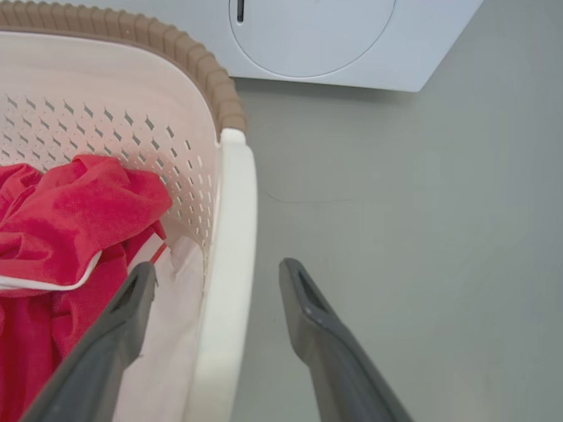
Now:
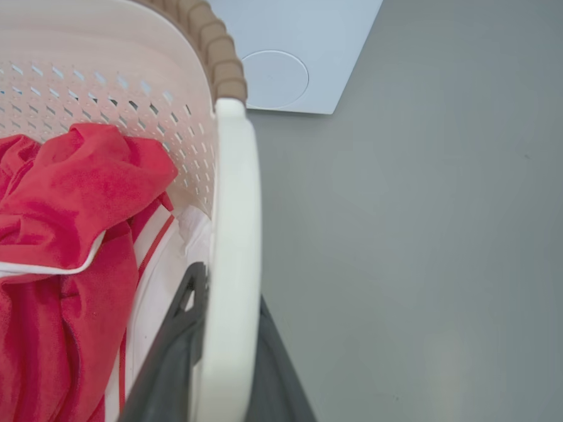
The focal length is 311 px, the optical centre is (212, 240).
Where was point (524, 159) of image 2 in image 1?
out of view
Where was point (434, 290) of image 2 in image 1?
out of view
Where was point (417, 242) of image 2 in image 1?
out of view
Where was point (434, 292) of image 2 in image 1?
out of view
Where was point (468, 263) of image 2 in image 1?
out of view
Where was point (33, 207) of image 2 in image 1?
moved
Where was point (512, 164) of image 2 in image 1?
out of view
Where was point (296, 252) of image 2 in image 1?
out of view
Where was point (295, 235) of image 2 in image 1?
out of view
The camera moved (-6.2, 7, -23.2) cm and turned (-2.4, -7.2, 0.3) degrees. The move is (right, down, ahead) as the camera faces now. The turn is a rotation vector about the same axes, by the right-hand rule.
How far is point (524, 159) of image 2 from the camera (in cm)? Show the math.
In image 1: out of view, so can't triangulate
Depth ≈ 29.1 cm
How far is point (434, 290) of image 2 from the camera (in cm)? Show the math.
In image 1: out of view, so can't triangulate
Depth ≈ 28.2 cm
